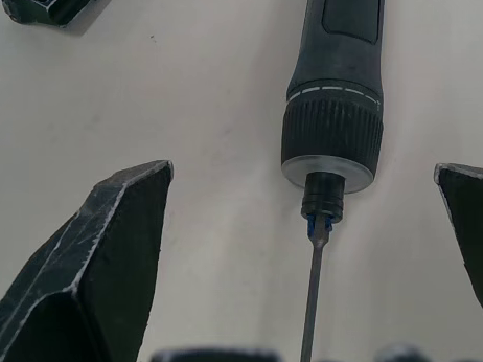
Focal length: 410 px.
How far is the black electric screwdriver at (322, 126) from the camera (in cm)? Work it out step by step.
Physical span ≈ 3.4 cm
Edge pixels: (283, 123), (382, 131)
Span in pixels = √((382 - 283)² + (131 - 123)²) = 99 px
Depth = focal length × physical span / span in pixels = 410 × 3.4 / 99 = 14.1 cm
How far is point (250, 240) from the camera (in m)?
0.14
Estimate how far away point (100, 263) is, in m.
0.06
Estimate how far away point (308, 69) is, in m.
0.15
